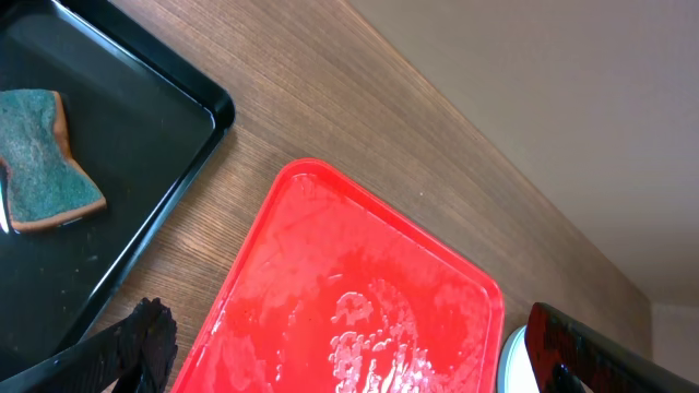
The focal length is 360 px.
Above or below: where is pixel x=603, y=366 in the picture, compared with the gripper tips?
below

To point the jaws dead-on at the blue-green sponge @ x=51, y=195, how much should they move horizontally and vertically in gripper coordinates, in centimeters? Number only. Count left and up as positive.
(20, -3)

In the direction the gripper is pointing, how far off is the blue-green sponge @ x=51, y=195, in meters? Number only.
0.14

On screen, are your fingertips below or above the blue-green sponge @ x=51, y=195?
below

